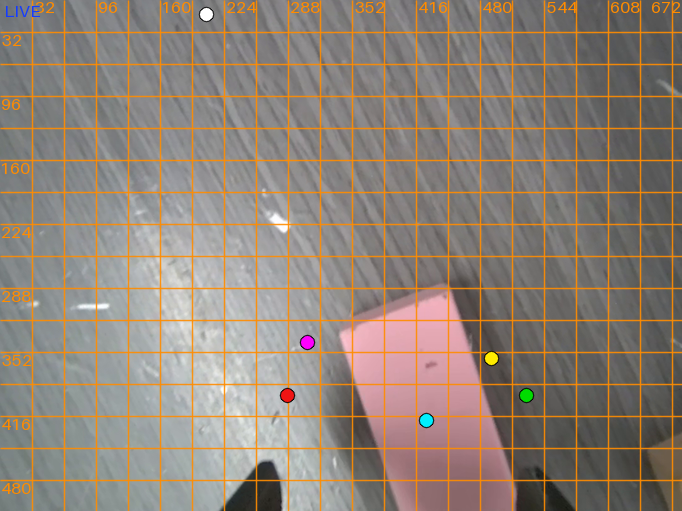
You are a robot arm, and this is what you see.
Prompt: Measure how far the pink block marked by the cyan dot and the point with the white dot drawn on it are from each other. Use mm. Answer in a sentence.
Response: Taking depth into account, the pink block marked by the cyan dot and the point with the white dot drawn on it are 114 millimetres apart.

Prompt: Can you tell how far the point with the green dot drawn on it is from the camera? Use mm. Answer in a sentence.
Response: From the look of it, the point with the green dot drawn on it is 111 millimetres from the camera.

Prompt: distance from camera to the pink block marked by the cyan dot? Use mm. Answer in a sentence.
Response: The depth at the pink block marked by the cyan dot is 101 millimetres.

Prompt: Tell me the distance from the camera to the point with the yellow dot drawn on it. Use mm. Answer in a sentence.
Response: The estimated depth of the point with the yellow dot drawn on it from the camera is 112 millimetres.

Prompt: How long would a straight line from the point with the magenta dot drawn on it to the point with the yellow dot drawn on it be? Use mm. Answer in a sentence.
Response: The straight-line distance between the point with the magenta dot drawn on it and the point with the yellow dot drawn on it is 51 millimetres.

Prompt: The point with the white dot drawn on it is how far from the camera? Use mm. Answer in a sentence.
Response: From where the picture was taken, the point with the white dot drawn on it is about 117 millimetres away.

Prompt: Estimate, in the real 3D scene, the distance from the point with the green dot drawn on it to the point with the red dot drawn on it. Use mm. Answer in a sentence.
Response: The distance separating the point with the green dot drawn on it and the point with the red dot drawn on it is roughly 66 millimetres.

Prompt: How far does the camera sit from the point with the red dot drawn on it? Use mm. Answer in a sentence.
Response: The distance from the camera to the point with the red dot drawn on it is 122 millimetres.

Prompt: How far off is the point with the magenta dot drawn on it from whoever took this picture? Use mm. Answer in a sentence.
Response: Seen from the camera, the point with the magenta dot drawn on it lies at a depth of 120 millimetres.

